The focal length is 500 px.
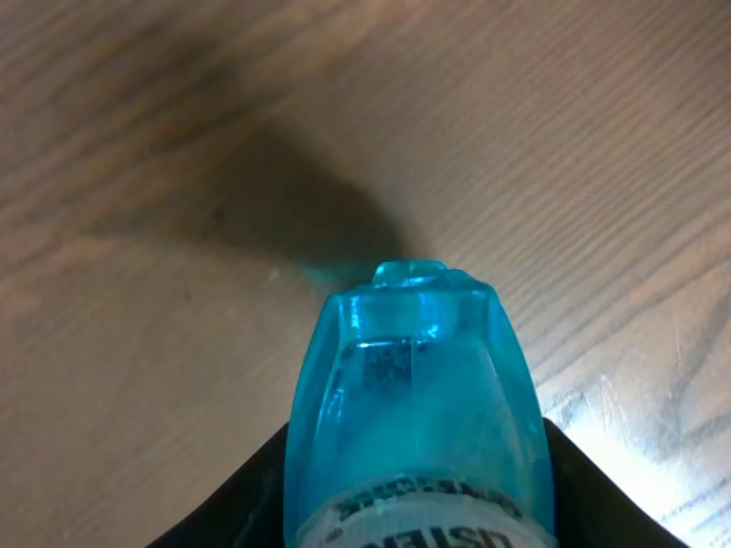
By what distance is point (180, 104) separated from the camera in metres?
0.212

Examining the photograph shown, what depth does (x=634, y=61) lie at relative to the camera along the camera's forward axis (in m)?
0.206

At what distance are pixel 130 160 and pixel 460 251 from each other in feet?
0.473

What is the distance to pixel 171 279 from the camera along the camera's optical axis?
21.6 centimetres

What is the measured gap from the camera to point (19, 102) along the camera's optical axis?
21.4 cm

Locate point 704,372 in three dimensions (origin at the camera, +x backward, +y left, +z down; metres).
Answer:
(-0.213, -0.155, 0.045)

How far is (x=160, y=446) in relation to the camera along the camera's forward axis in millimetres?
221

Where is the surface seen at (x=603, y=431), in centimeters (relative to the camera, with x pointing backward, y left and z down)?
(-21.6, -10.8, 7.2)

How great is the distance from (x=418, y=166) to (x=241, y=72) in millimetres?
84

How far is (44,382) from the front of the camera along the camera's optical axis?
0.723ft

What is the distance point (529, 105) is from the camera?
20.8cm

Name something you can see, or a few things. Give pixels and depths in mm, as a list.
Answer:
- wooden table [676,181]: 209 mm

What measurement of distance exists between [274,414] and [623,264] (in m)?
0.168

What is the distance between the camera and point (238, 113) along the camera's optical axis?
0.696 feet

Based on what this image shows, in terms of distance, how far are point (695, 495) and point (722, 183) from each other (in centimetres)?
14.5
